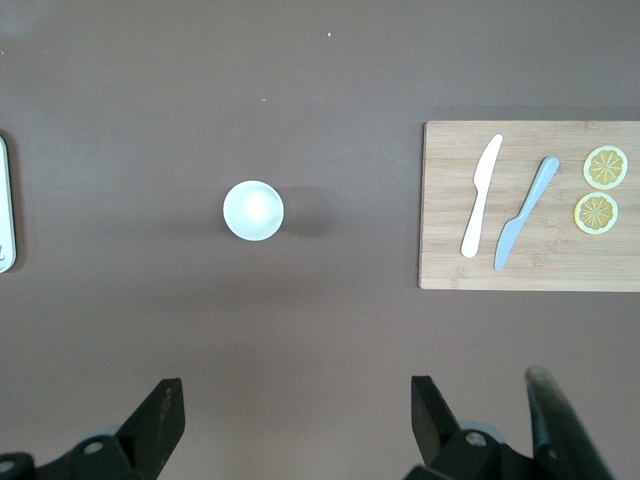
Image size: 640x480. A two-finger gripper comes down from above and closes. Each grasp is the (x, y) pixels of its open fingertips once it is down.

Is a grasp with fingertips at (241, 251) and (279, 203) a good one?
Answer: No

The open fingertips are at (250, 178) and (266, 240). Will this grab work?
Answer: Yes

